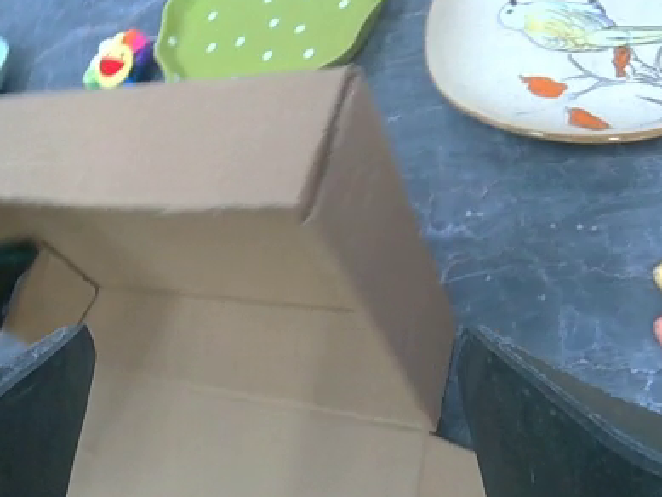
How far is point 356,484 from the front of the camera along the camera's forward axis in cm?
34.9

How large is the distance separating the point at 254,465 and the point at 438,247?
16.3cm

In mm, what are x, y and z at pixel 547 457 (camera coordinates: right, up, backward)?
(33, -32, -103)

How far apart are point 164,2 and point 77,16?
0.353 feet

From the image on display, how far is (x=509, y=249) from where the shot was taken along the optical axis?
376 millimetres

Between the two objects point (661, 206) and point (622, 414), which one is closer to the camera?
point (622, 414)

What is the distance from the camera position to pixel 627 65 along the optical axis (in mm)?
388

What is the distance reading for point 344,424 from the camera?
365 mm

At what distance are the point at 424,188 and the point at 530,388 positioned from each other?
1.017 feet

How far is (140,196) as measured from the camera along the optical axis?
225 mm

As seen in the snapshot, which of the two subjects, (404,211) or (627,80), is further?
(627,80)

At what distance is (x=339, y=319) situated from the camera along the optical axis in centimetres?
39.0

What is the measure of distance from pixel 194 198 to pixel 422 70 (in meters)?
0.277

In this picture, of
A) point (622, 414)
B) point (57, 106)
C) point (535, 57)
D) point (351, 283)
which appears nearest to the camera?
point (622, 414)

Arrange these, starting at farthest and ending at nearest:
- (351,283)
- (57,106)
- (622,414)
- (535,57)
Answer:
(535,57)
(57,106)
(351,283)
(622,414)

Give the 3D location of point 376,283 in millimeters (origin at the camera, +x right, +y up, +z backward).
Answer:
(17, -13, -253)

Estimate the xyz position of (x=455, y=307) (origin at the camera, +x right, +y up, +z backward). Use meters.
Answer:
(0.068, -0.032, -0.374)

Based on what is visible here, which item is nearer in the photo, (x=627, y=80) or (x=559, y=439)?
(x=559, y=439)

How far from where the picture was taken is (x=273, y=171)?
8.19 inches

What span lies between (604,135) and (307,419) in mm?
220

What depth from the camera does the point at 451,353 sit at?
0.359 metres

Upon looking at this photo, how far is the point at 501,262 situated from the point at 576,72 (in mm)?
123

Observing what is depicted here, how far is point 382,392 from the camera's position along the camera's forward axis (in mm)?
362
